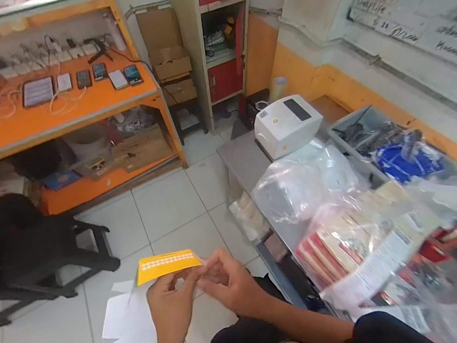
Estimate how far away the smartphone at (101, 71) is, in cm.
123.3
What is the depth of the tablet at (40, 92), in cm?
114.4
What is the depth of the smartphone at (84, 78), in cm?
120.2
